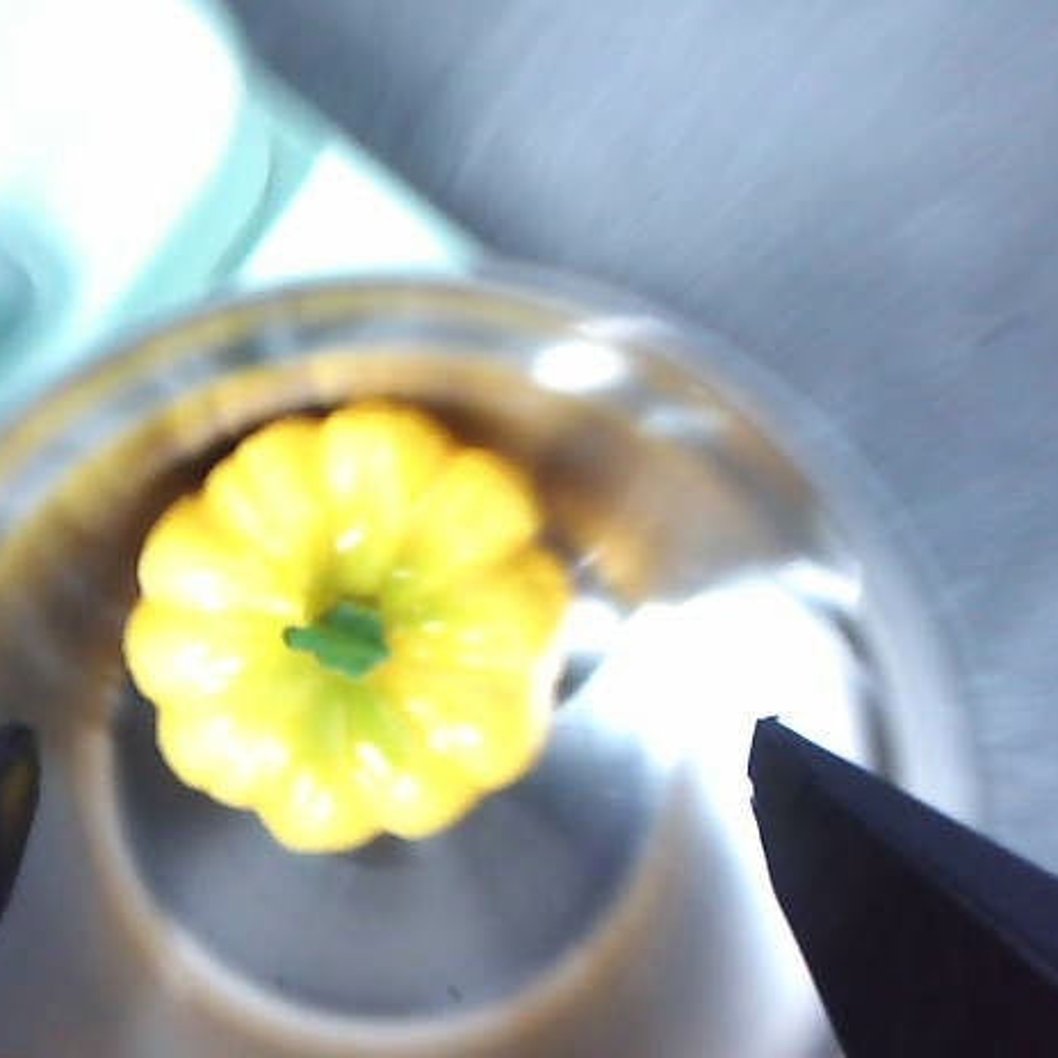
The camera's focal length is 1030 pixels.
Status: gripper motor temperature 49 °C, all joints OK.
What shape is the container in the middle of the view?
It is round, with a circular rim and base.
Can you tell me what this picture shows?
A small yellow pumpkin with a green stem sits in a shiny round bowl on a grey surface, with dark gripper fingers at the edges and a pale teal and white object in the corner.
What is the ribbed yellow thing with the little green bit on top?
A toy-like pumpkin
What's the camera's distance to the yellow pumpkin at (x=345, y=625)? Tell me briefly.
Estimated at 0.167 metres.
Looking at the picture, what's the actual width of the yellow pumpkin at (x=345, y=625)? Tell me briefly.
Best guess: 0.072 metres.
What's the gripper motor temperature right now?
The gripper motor is at 49 °C.
